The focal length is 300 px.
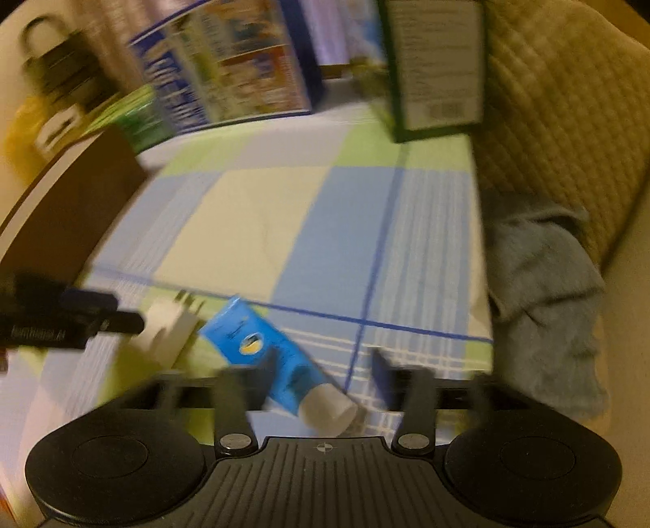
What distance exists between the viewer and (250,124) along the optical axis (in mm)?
429

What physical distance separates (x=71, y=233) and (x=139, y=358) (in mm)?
239

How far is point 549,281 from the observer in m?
0.384

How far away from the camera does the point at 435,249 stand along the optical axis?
0.231m

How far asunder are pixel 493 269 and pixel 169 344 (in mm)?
418

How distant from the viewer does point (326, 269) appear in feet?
0.798

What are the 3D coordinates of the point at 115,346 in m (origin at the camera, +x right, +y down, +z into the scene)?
(-0.210, 0.065, 0.248)

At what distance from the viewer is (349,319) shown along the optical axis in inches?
8.46

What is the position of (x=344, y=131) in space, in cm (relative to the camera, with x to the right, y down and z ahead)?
(2.6, -19.1, 35.3)

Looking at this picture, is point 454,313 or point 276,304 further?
point 276,304

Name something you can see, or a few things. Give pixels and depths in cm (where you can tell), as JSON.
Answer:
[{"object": "adapter", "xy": [167, 329], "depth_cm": 21.5}, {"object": "tube", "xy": [268, 353]}, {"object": "quilted cushion", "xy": [561, 134], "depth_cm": 34.7}]

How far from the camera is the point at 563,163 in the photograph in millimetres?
382

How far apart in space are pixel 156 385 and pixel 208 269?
0.208 meters

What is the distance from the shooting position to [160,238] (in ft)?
1.048

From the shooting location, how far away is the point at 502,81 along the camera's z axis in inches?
12.68

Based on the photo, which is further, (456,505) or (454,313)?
(454,313)

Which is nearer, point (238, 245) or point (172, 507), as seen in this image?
point (172, 507)

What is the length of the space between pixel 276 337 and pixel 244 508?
17.3cm
